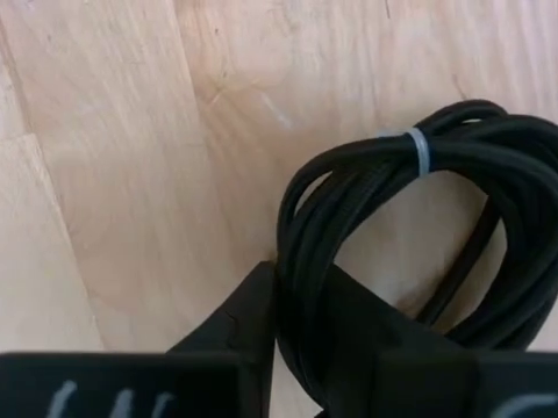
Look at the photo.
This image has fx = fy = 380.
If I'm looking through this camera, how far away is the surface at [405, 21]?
97 mm

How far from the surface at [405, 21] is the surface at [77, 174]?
97 mm

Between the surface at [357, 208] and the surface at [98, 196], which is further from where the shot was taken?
the surface at [98, 196]

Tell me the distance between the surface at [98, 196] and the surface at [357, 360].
83 mm

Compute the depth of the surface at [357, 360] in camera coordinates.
66 mm

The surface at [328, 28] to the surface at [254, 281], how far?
66 mm

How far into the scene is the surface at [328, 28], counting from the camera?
97 mm

